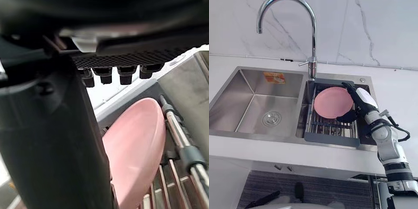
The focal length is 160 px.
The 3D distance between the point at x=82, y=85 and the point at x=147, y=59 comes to 3.8 cm.
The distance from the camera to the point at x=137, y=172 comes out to 12.6 cm.
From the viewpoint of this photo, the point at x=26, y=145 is 5.0 cm away.
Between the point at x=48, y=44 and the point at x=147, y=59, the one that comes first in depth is the point at x=48, y=44.
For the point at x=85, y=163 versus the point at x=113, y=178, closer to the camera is the point at x=85, y=163.
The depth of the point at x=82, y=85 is 6.7 cm.
